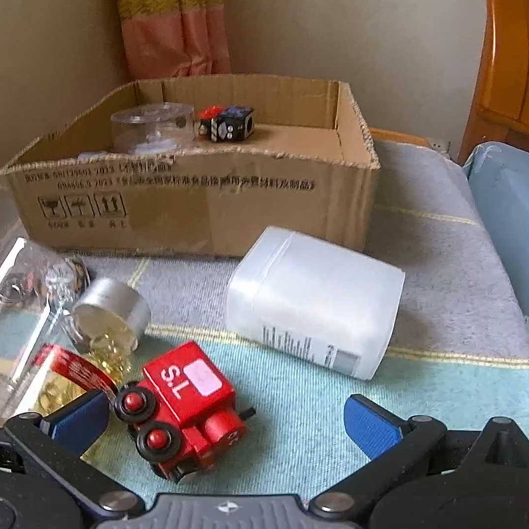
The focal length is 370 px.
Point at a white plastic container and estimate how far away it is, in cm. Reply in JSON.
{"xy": [320, 302], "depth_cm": 17.2}
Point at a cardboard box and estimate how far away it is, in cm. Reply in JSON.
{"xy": [307, 169], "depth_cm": 18.6}
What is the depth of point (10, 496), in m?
0.051
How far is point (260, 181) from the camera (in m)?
0.198
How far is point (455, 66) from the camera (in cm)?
73.7
